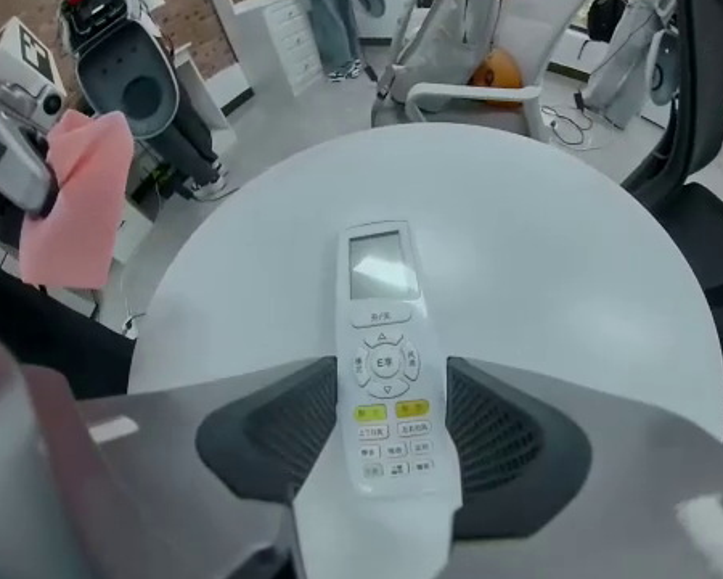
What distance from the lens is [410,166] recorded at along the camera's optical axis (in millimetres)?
188

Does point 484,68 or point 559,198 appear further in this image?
point 484,68

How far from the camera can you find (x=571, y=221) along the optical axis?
139mm

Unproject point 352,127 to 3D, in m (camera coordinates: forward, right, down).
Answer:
(1.275, -0.078, -0.979)

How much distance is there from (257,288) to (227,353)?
0.168 ft

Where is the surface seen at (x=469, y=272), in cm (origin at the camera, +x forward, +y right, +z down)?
(14.9, 7.1, -1.0)

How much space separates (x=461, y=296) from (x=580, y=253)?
98 mm

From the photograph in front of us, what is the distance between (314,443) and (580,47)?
9.167 feet

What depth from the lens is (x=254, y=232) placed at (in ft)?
0.651

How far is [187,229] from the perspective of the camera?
1.236 meters

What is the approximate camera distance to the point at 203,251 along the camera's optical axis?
204mm

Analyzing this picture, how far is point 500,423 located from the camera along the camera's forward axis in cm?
7.2

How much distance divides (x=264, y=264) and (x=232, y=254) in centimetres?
3.6

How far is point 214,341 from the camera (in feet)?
0.566

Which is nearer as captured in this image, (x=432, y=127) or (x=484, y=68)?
(x=432, y=127)

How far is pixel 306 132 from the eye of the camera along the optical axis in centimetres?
133.4

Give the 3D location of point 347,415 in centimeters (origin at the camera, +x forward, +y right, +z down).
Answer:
(11.9, -0.8, 6.3)

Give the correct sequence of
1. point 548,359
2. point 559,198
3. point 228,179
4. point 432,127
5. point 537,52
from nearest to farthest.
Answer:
point 548,359 < point 559,198 < point 432,127 < point 537,52 < point 228,179

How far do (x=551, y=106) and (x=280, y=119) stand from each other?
1970 mm

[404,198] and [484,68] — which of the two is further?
[484,68]

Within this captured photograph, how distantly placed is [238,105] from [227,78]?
0.257 metres

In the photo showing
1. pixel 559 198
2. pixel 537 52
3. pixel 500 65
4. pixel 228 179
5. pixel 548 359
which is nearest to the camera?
pixel 548 359

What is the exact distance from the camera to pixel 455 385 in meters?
0.102
